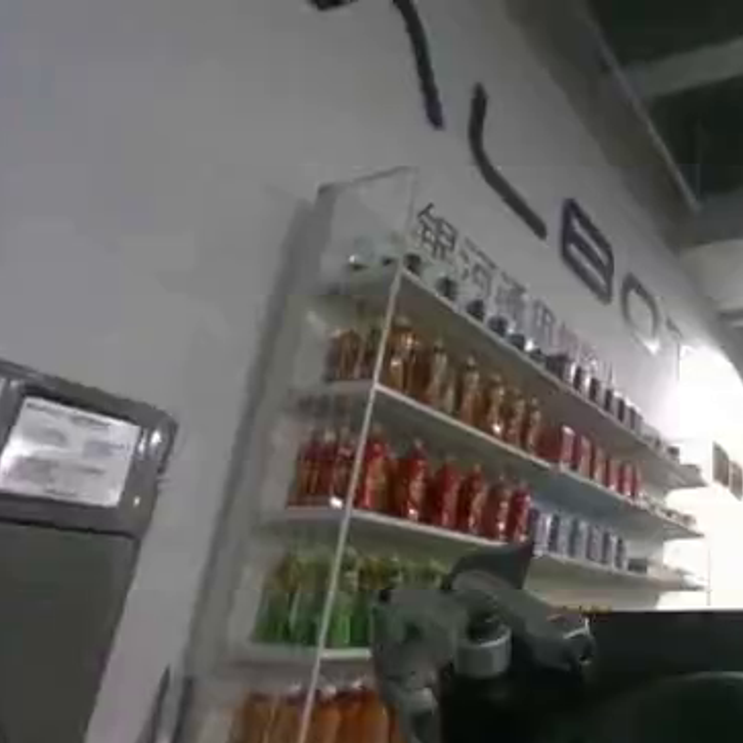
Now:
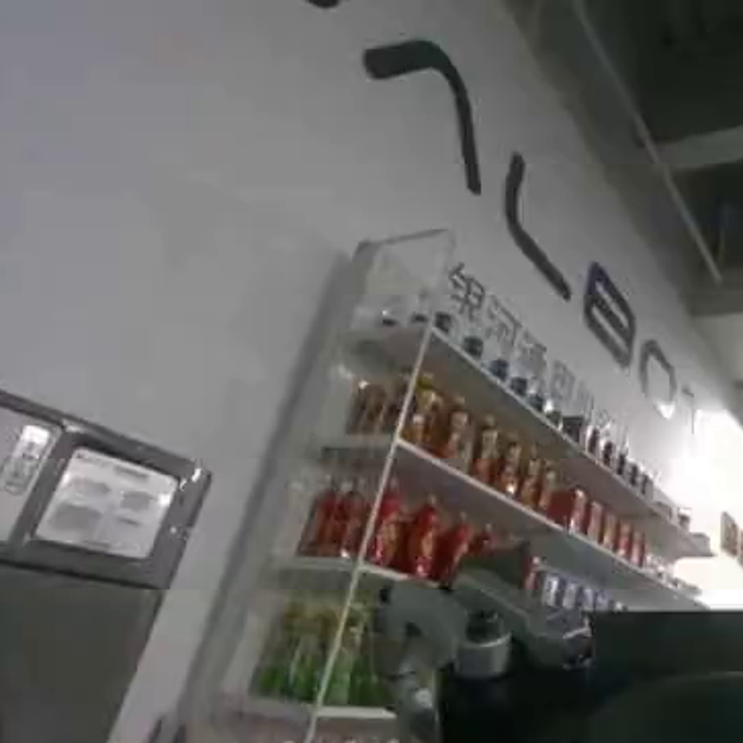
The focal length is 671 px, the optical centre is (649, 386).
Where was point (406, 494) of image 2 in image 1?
[390, 439]
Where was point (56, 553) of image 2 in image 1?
[17, 504]
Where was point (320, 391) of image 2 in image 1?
[293, 341]
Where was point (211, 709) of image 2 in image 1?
[217, 659]
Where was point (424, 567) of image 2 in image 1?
[415, 510]
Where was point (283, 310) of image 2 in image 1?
[247, 260]
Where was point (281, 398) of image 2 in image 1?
[254, 350]
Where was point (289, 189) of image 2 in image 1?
[239, 132]
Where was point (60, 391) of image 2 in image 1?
[19, 355]
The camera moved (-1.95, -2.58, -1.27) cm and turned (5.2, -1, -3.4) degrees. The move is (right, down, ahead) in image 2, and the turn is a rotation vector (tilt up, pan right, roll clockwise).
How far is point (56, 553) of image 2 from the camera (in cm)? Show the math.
In image 1: (17, 504)
Lens distortion: too large to triangulate
Depth by eye ≈ 60.3 cm
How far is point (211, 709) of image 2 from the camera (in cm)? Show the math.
In image 1: (217, 659)
Lens distortion: too large to triangulate
Depth by eye ≈ 154.0 cm
